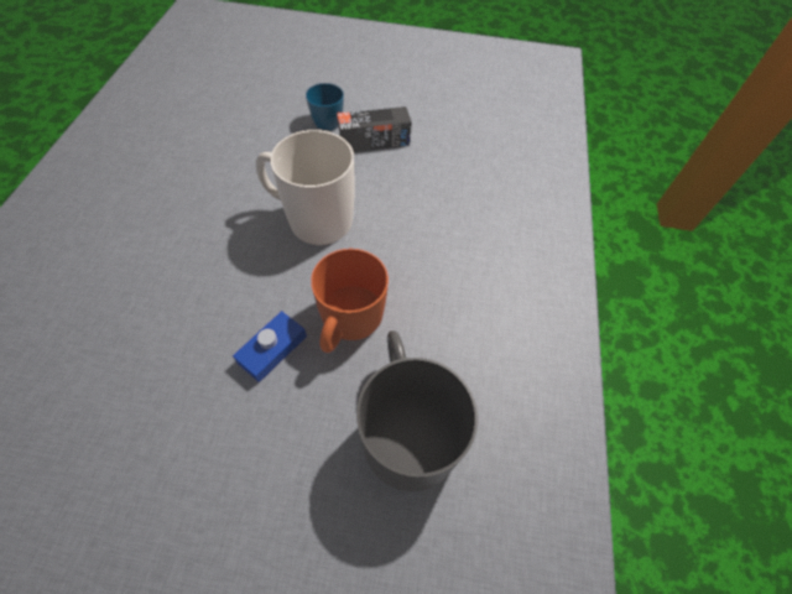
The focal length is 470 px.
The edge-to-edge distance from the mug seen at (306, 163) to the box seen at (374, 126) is 0.078 meters.
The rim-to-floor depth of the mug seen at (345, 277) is 0.060 meters.
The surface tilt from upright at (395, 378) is 2°.
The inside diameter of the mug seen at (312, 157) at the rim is 0.081 meters.
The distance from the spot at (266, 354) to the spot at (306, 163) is 0.225 meters.
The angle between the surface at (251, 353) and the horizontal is 0°.
